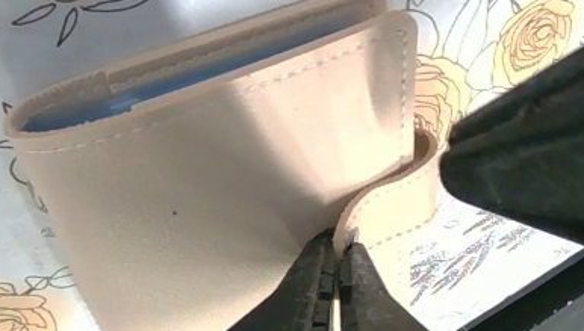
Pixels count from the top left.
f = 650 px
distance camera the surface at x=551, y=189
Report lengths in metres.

The surface at x=551, y=189 sits about 0.100 m away.

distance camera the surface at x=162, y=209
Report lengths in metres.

The surface at x=162, y=209 sits about 0.124 m away.

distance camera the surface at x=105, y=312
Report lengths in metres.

The surface at x=105, y=312 sits about 0.139 m away.

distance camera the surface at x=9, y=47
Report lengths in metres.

The surface at x=9, y=47 sits about 0.110 m away.

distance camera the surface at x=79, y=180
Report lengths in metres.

The surface at x=79, y=180 sits about 0.115 m away.

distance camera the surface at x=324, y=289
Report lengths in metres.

The surface at x=324, y=289 sits about 0.111 m away.

